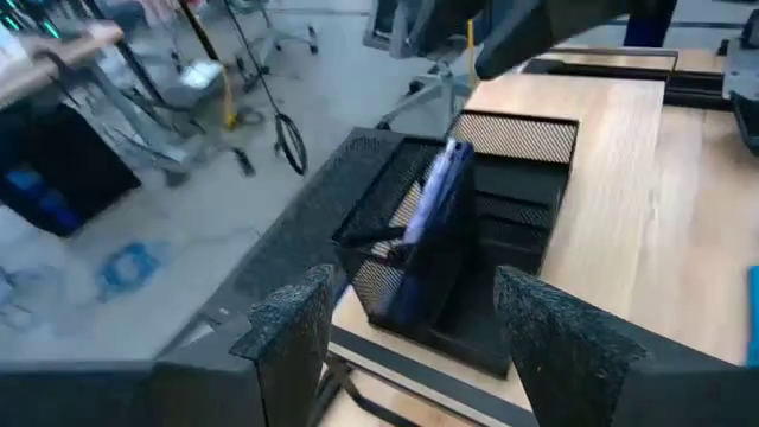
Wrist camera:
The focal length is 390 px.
[INFO] range to the organizer located at x=476, y=225 from gripper tips (metres): 0.20
